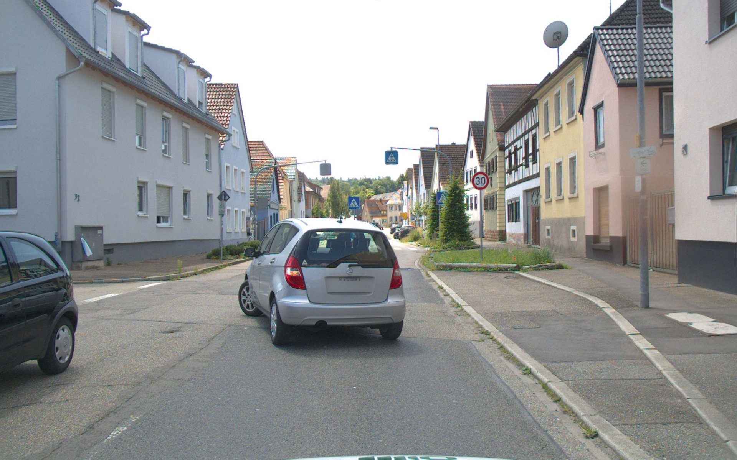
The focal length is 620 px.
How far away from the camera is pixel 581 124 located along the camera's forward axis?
2332cm

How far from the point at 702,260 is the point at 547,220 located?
16.7 meters

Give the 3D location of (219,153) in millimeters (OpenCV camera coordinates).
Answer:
(-8829, -3967, 35267)

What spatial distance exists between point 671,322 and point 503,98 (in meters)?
39.9

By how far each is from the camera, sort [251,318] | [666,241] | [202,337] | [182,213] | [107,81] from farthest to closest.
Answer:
1. [182,213]
2. [107,81]
3. [666,241]
4. [251,318]
5. [202,337]

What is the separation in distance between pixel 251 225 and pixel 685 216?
33.3 m

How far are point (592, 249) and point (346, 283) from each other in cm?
1609

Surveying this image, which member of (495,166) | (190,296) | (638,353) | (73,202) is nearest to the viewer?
(638,353)

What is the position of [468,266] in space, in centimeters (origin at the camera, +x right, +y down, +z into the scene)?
(308, 126, 2023)

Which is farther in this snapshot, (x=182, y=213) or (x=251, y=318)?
(x=182, y=213)

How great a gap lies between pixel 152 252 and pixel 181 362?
20.4 meters

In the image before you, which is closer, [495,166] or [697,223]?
[697,223]

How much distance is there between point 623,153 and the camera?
18.5 m

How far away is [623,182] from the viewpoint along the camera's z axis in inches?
723

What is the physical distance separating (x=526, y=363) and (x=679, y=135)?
8.48 m

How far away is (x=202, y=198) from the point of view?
3203 centimetres

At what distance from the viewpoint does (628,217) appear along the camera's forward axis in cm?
1830

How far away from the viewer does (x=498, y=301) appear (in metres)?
12.3

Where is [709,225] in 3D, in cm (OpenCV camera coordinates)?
(638, -2, 1180)

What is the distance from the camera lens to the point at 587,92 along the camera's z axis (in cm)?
2178

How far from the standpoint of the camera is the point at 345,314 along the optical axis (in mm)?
7640

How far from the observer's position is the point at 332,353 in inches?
295

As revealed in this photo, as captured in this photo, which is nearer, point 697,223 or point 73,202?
point 697,223
